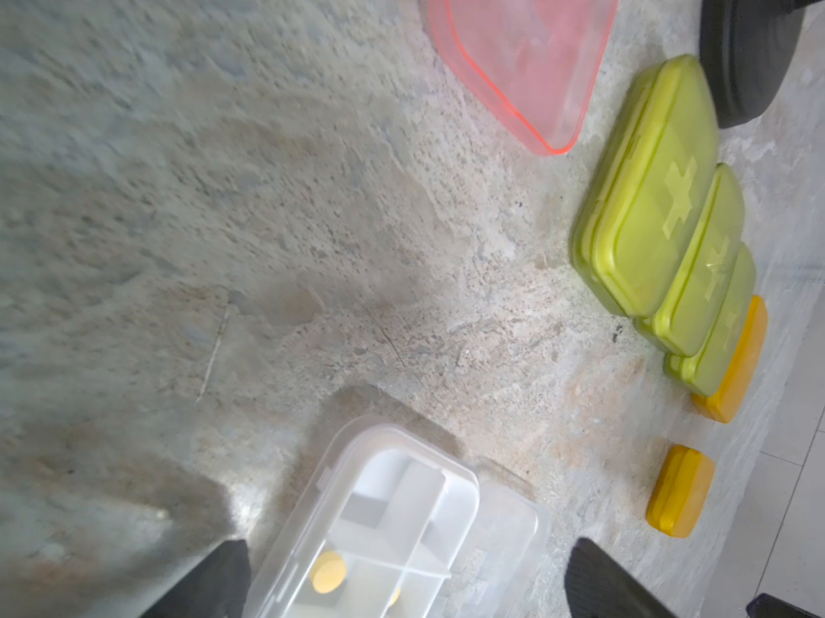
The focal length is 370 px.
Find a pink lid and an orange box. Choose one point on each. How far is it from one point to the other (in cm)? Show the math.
Pink lid: pixel (523, 46), depth ≈ 12.3 cm
Orange box: pixel (718, 406), depth ≈ 29.4 cm
Difference in the image plane ≈ 25.2 cm
Depth difference = 29.4 - 12.3 = 17.1 cm
Straight-line distance = √(difference in the image plane² + depth difference²) = √(25.2² + 17.1²) = 30.5 cm
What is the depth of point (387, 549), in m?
0.119
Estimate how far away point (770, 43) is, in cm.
20.4
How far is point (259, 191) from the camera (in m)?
0.085
